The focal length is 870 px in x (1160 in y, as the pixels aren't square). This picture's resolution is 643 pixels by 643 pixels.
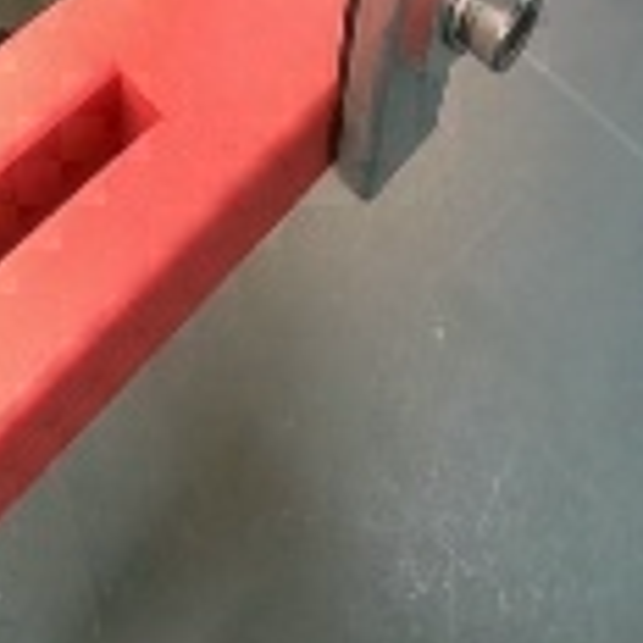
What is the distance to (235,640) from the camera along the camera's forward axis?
203 mm

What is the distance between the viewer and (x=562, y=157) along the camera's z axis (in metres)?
0.259

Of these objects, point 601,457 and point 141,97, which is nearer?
point 141,97

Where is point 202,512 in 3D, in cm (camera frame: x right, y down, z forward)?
(-2.9, 3.5, 21.4)

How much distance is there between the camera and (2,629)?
0.201 meters

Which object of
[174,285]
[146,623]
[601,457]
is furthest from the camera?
[601,457]

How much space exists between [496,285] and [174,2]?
0.129 meters

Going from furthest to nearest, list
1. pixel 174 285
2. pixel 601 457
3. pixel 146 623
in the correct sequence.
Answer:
1. pixel 601 457
2. pixel 146 623
3. pixel 174 285

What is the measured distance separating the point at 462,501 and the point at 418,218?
0.204ft

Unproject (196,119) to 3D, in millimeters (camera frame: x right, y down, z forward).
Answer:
(-19, -23, 129)

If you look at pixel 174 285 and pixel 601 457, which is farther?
pixel 601 457

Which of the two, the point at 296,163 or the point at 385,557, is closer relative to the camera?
the point at 296,163

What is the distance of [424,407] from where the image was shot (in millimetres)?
227

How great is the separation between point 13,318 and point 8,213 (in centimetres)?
2.0

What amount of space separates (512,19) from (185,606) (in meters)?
0.132

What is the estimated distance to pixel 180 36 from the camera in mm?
136

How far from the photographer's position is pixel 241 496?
0.216m

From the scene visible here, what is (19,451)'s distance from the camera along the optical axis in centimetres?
10.9

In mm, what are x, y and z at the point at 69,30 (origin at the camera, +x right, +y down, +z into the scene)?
(-40, -35, 134)

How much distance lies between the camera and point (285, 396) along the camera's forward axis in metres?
0.226

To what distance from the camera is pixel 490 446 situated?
0.736 ft

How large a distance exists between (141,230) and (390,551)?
0.113 meters

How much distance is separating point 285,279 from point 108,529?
2.71 inches
